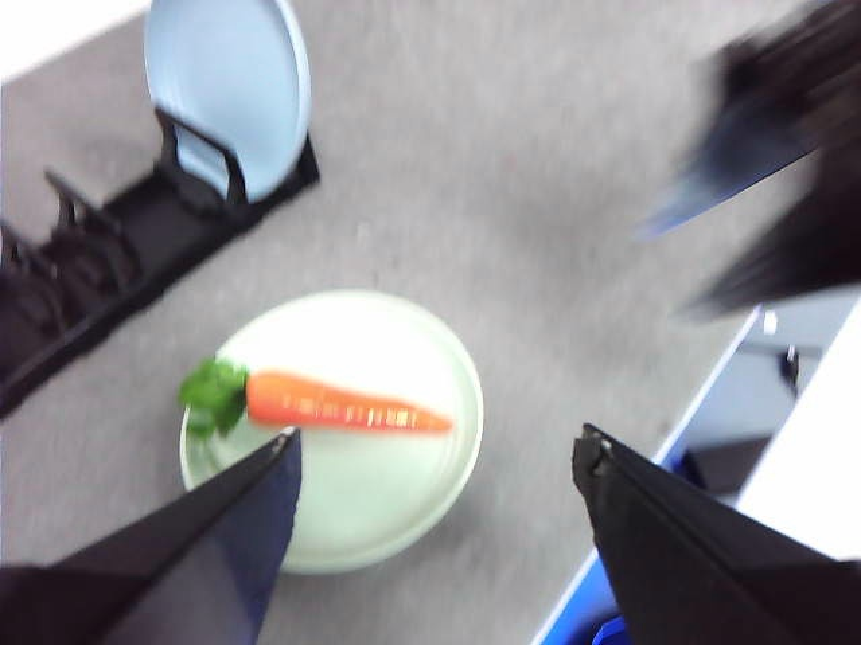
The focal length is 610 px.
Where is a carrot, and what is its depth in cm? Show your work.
Position in the image: (283, 399)
Edges: (244, 397), (412, 405)
Span in the image = √((412 − 244)² + (405 − 397)²) = 168 px
True span ≈ 11.6 cm
Distance = focal length × true span ÷ span in the image = 610 × 11.6 ÷ 168 = 42.1 cm
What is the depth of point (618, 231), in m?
0.52
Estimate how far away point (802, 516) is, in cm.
38.4
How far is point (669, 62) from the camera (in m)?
0.65
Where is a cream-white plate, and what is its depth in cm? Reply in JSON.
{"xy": [374, 491], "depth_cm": 40.6}
